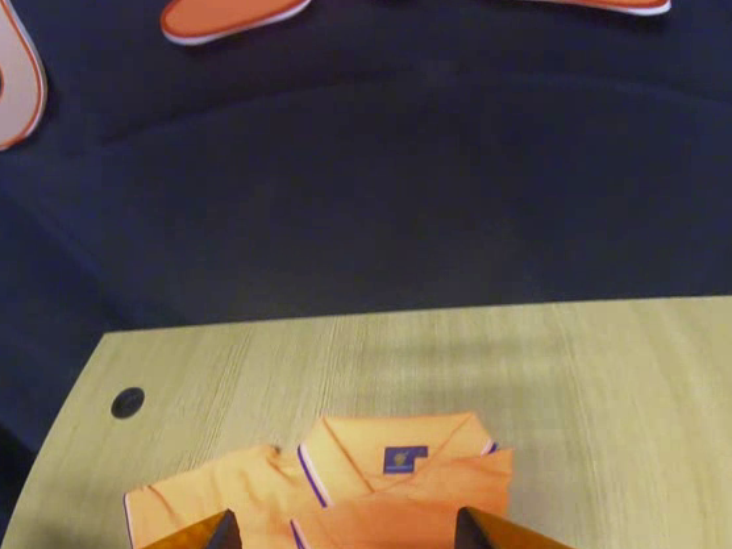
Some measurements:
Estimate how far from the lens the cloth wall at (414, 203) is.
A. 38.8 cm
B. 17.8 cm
A.
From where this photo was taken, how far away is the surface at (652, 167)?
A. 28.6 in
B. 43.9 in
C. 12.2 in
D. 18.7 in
C.
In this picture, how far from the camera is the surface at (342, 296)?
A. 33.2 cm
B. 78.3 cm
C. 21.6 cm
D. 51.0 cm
D.
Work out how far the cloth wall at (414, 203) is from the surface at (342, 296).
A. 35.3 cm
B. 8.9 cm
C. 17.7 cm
C.
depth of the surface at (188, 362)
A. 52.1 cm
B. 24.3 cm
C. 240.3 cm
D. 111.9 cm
A.
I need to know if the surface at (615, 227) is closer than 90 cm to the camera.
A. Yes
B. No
A.
